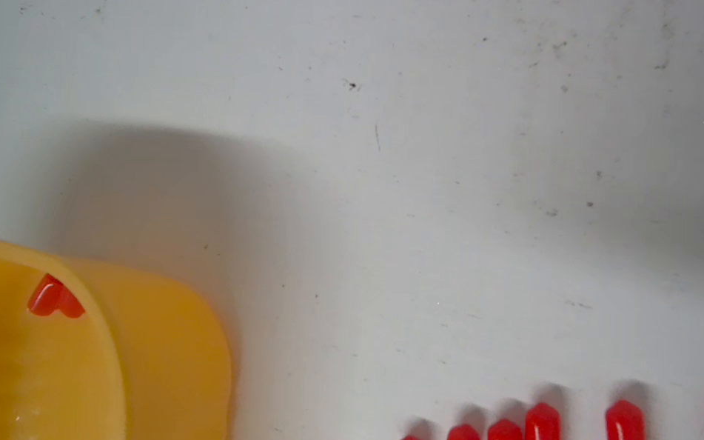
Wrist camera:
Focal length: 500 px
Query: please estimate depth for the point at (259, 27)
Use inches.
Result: 8.9 inches.
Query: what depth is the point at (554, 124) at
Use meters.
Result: 0.166 meters.
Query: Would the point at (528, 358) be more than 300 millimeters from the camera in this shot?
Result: No.
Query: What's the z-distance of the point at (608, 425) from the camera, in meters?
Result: 0.145 meters.
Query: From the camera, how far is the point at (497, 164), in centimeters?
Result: 17.4 centimeters.
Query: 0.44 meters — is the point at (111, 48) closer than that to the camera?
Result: Yes.
